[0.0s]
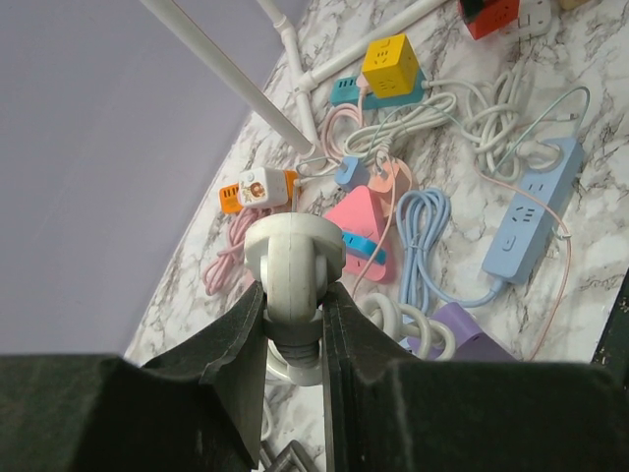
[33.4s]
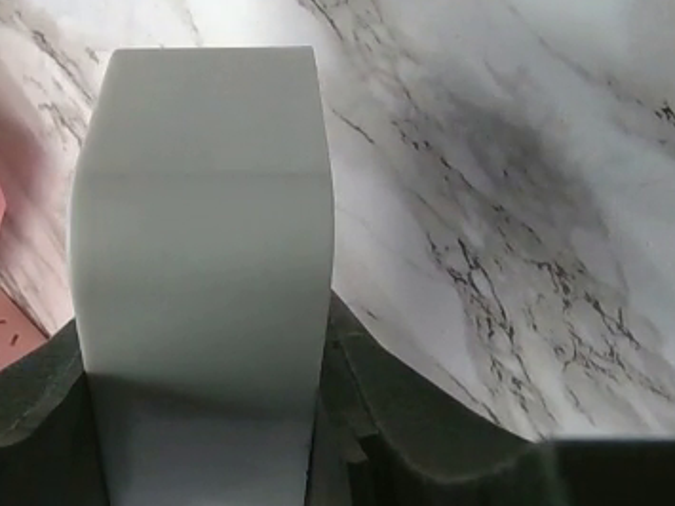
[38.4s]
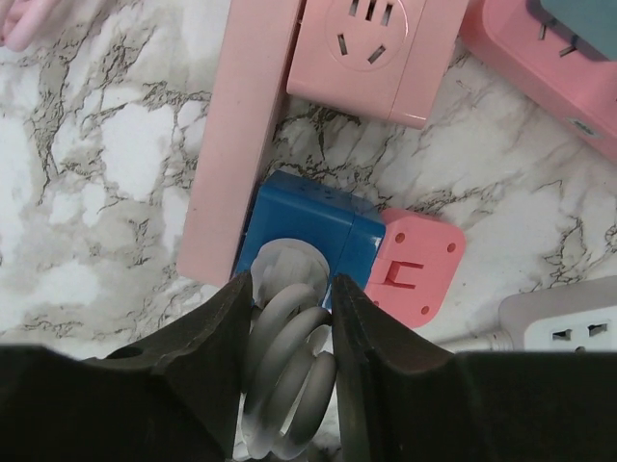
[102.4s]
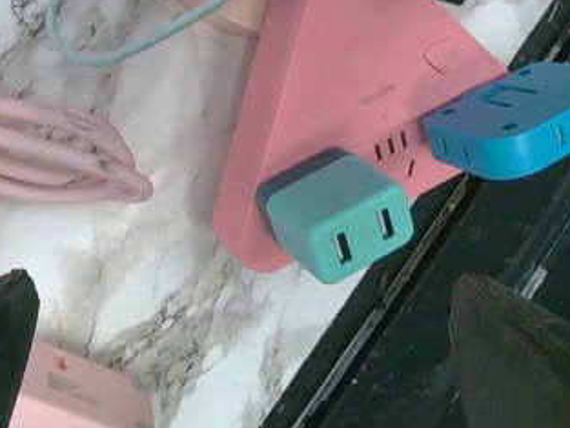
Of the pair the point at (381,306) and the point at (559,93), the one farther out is the point at (381,306).
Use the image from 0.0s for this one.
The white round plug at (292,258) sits 4.5 inches from the camera.
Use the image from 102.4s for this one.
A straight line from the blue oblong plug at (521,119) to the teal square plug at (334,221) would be 3.1 inches long.
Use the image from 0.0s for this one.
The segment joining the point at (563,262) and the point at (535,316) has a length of 2.6 inches.
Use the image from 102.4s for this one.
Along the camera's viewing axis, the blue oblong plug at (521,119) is 10.0 inches out.
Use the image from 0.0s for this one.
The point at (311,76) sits 28.6 inches from the camera.
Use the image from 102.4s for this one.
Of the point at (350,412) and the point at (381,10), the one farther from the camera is the point at (350,412).
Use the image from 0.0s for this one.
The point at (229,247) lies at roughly 25.5 inches from the camera.
